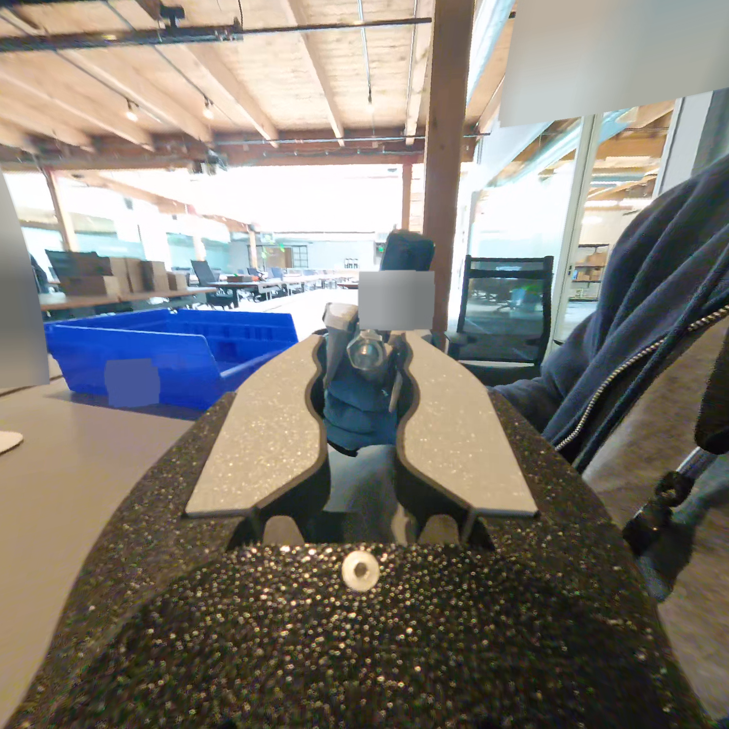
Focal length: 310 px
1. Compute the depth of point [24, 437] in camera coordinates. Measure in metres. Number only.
0.331
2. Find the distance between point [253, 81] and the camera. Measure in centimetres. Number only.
418.5
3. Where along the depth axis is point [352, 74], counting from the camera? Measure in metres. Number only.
4.031
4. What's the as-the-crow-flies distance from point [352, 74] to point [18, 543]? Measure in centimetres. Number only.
549.0
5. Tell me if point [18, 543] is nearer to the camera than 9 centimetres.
Nope.
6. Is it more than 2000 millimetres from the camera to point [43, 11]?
Yep.
